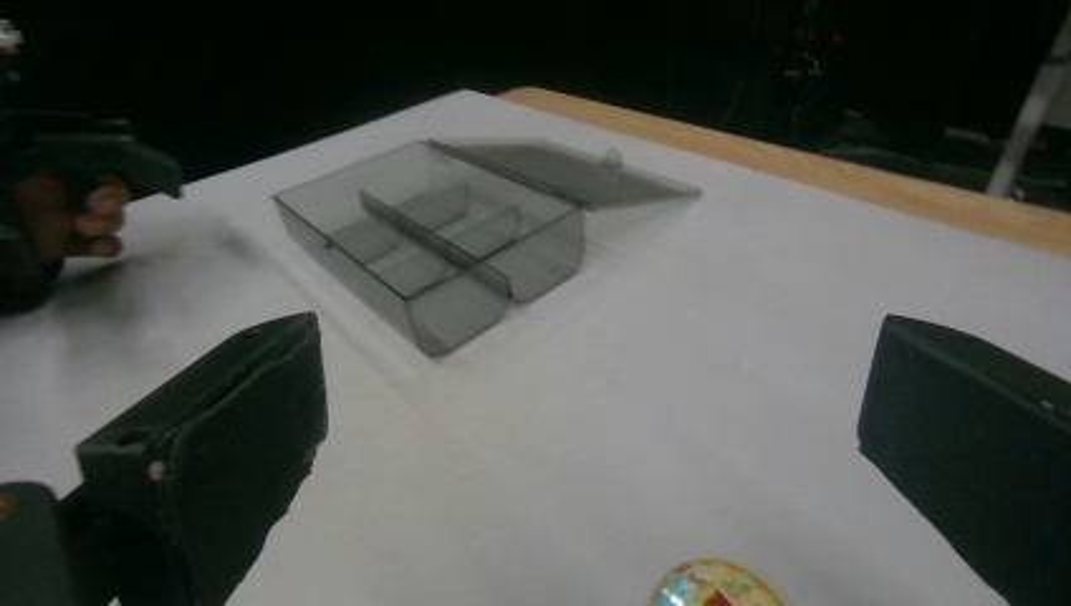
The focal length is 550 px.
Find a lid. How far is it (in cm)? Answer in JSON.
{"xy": [592, 183], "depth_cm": 44.7}
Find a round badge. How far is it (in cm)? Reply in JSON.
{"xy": [703, 582], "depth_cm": 18.7}
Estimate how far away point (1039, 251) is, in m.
0.319
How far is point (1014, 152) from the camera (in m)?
1.346
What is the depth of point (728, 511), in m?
0.211
